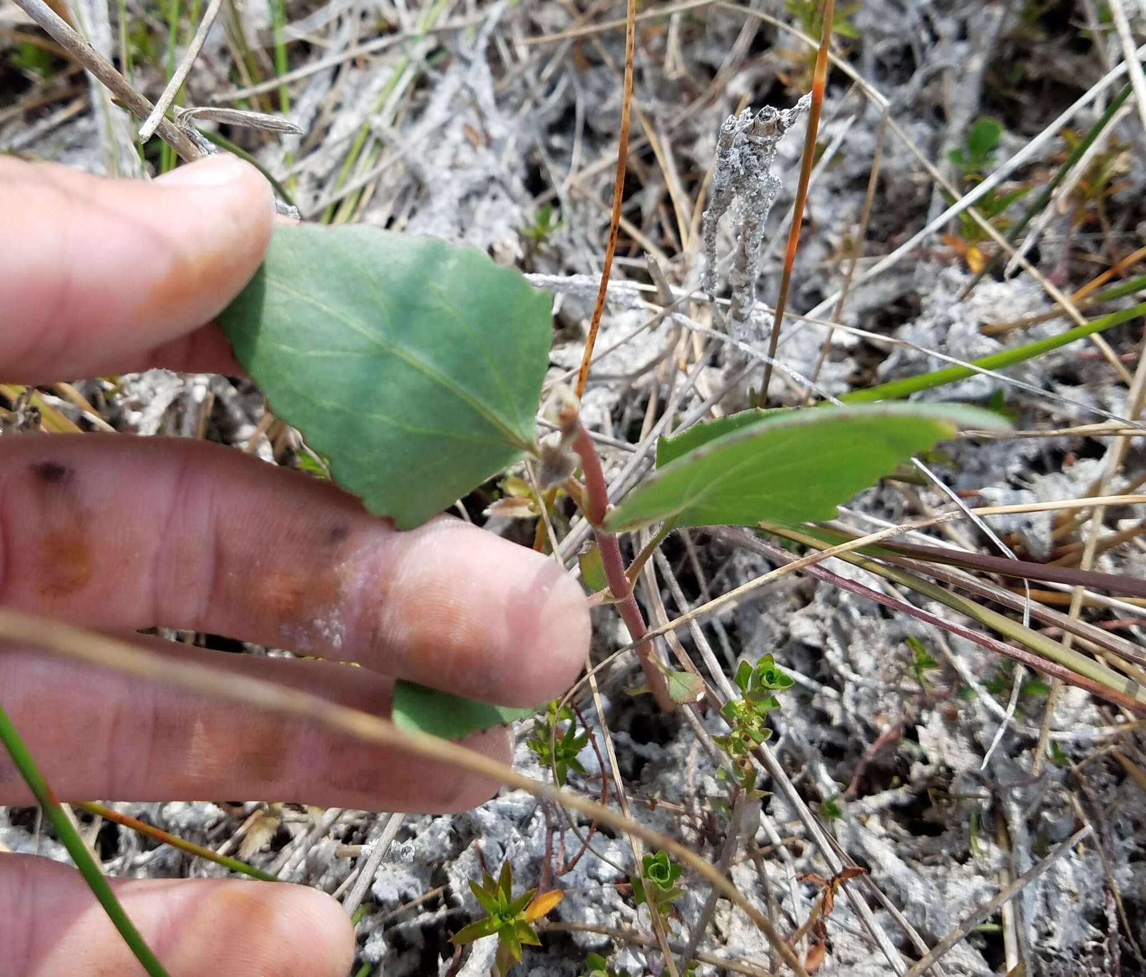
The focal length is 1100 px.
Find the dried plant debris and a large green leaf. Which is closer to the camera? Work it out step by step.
Dried plant debris: pixel (750, 201), depth: about 13.7 cm
Large green leaf: pixel (791, 465), depth: about 10.3 cm
Depths: 10.3 < 13.7
Answer: large green leaf
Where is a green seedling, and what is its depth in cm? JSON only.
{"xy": [471, 414], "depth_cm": 11.1}
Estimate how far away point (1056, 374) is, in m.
0.170
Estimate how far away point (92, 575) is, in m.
0.131
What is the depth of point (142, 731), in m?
0.138
